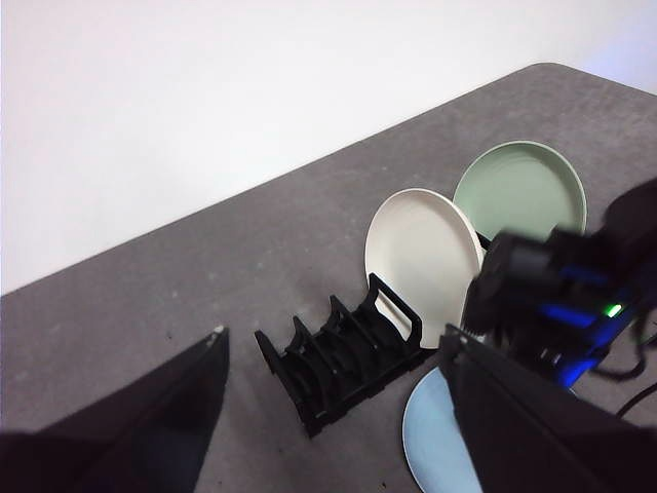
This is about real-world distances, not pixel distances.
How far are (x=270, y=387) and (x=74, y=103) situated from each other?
51.9 cm

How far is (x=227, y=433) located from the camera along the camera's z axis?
22.24 inches

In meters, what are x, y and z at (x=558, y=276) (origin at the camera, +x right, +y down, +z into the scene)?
(0.149, 0.020, 0.314)

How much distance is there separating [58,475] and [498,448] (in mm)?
81

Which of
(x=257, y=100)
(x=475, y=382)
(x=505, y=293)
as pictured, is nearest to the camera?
(x=475, y=382)

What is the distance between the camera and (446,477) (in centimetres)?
49.2

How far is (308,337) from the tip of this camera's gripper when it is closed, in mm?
468

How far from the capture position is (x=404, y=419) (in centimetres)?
53.7

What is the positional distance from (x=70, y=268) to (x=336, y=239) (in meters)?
0.48

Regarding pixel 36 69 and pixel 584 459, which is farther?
pixel 36 69

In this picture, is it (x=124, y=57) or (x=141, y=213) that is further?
(x=141, y=213)

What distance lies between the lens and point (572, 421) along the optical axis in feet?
0.26

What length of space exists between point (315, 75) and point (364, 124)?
0.17 metres

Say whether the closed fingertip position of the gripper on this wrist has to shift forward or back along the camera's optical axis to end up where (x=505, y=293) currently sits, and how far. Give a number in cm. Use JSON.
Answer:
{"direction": "forward", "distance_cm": 19.6}

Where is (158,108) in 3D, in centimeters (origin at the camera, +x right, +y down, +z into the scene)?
(-29.4, -23.0, 77.6)

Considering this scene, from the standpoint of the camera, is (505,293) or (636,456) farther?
(505,293)

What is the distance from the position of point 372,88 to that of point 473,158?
0.25 m

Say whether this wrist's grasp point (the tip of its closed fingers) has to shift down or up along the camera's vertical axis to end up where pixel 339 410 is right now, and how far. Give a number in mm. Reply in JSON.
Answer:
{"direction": "down", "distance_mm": 166}

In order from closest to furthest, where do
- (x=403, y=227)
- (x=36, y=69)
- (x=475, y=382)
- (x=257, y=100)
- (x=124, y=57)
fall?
(x=475, y=382) → (x=403, y=227) → (x=36, y=69) → (x=124, y=57) → (x=257, y=100)

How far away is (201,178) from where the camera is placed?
0.89 meters

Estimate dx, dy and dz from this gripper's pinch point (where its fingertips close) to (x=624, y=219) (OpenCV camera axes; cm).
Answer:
(19.2, -4.6, 18.0)

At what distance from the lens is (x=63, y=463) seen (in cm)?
6.3

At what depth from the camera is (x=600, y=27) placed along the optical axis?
1.18m

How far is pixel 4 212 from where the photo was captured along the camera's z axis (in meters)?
0.75

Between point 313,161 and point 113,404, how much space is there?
3.021 feet

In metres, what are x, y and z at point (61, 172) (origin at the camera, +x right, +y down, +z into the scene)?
(-0.445, -0.122, 0.757)

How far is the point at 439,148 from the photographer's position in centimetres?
93.8
